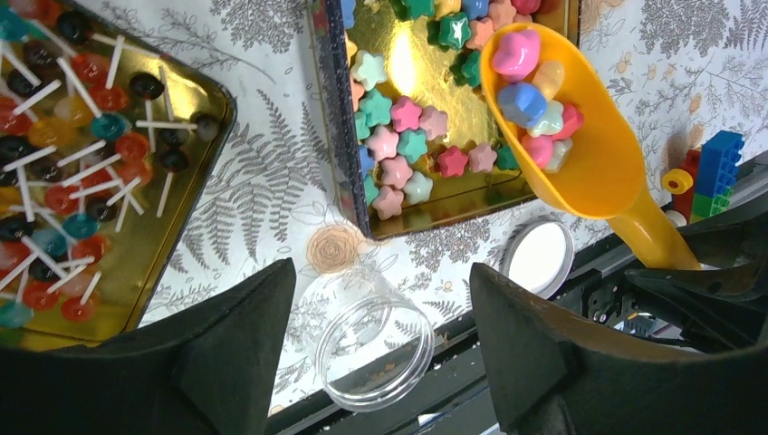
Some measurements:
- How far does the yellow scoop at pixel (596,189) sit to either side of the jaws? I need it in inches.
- right 4.8 inches
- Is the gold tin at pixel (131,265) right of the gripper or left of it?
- left
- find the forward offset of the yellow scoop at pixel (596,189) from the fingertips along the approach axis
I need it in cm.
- around 7.4 centimeters
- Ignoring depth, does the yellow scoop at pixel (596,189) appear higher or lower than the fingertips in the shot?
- higher
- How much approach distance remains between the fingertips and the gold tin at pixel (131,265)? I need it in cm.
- around 4.5 centimeters
